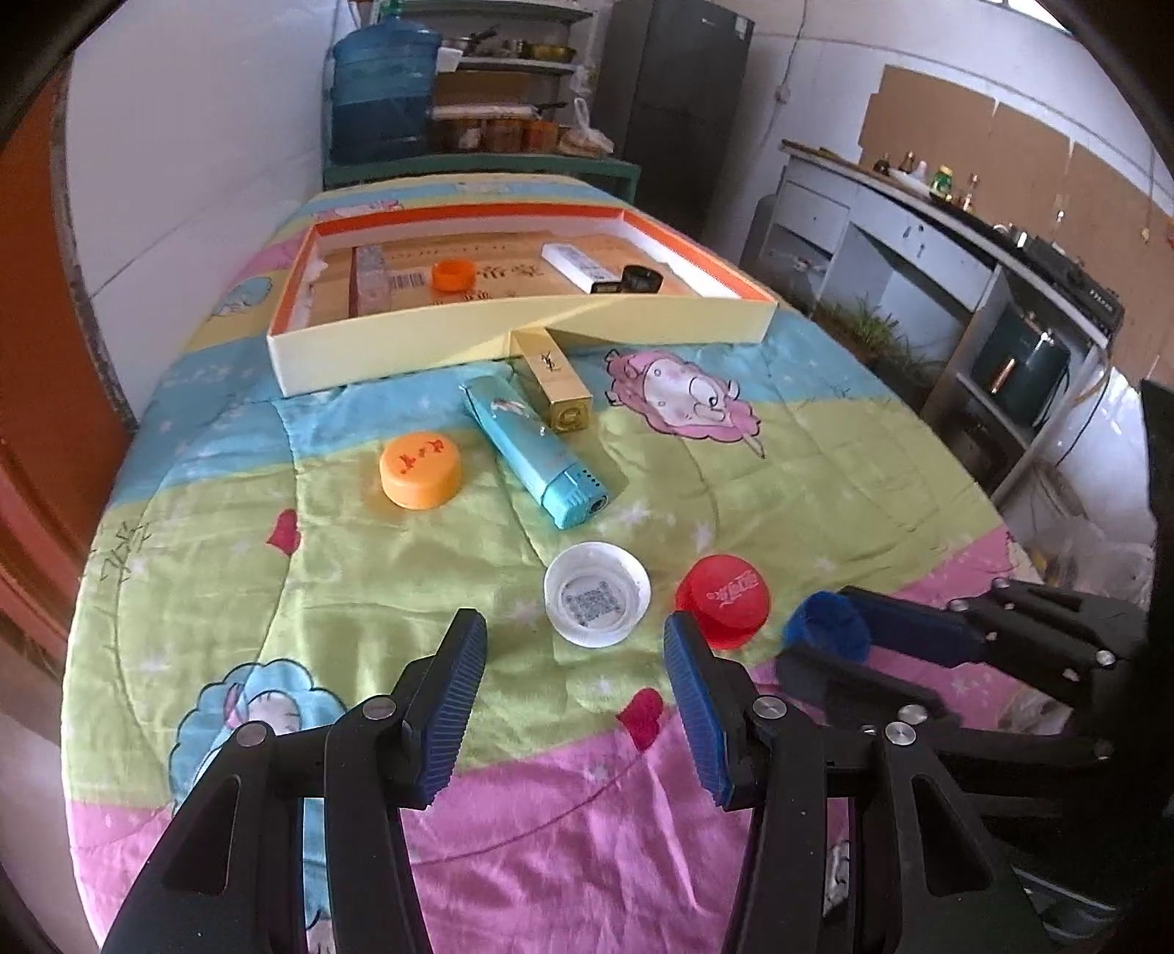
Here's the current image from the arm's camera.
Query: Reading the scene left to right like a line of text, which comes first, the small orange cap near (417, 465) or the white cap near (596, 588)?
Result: the small orange cap
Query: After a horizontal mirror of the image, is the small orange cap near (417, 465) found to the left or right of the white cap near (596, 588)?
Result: right
